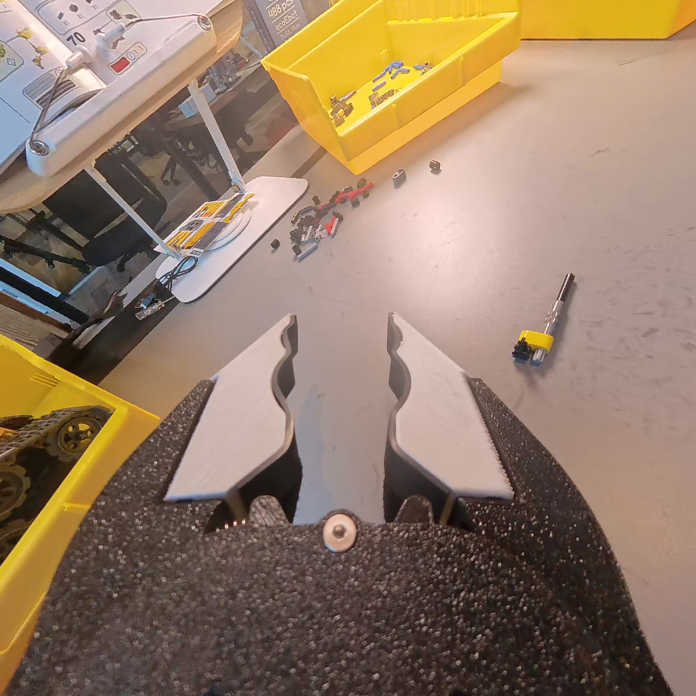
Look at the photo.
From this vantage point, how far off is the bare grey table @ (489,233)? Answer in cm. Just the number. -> 21.6
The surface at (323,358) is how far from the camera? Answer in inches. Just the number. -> 8.6
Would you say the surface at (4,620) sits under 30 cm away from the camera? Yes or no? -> yes
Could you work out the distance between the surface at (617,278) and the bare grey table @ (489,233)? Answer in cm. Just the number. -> 8.4
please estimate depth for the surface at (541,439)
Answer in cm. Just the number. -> 13.7
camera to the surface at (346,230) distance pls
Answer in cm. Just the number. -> 29.6
